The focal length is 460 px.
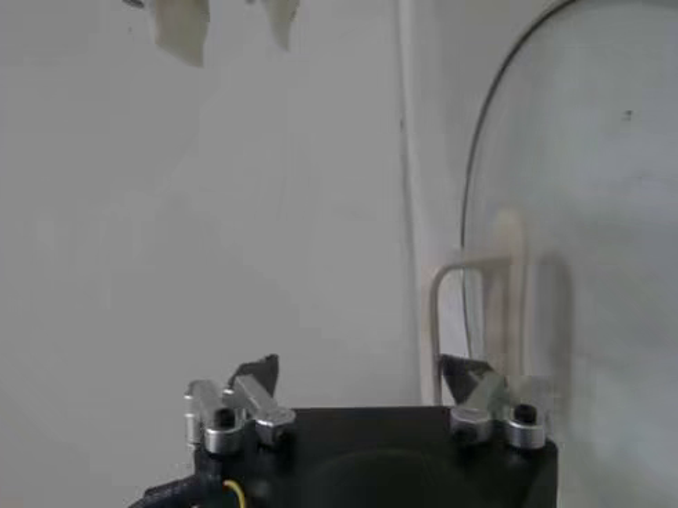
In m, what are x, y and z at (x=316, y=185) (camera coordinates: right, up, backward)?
(-0.028, 0.086, -0.577)

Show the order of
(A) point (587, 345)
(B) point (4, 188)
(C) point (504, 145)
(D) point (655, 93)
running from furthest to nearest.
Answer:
(B) point (4, 188) > (C) point (504, 145) > (A) point (587, 345) > (D) point (655, 93)

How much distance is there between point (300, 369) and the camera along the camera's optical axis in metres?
0.620

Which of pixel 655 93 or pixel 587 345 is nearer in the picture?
pixel 655 93

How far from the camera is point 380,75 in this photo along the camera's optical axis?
21.93 inches

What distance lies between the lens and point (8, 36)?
0.529m

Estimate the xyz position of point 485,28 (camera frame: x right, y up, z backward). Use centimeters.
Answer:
(9.3, 14.3, -28.7)

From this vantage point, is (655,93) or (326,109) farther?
(326,109)

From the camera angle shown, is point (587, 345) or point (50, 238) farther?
point (50, 238)

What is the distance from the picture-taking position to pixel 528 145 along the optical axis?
238 mm

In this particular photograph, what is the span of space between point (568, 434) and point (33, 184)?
622mm

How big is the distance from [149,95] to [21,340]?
361 millimetres

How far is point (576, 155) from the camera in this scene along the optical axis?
0.196 meters

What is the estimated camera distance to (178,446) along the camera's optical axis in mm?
632

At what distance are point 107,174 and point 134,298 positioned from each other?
0.162 metres

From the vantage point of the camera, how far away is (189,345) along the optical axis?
0.607m

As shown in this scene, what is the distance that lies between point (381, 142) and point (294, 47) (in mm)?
155

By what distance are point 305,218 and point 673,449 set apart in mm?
470

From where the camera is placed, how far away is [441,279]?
466 mm

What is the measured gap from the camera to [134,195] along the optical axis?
56.9cm

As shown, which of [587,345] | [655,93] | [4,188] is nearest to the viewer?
[655,93]

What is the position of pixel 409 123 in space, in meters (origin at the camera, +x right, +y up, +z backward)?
(0.082, 0.152, -0.532)

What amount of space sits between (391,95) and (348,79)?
0.056 meters
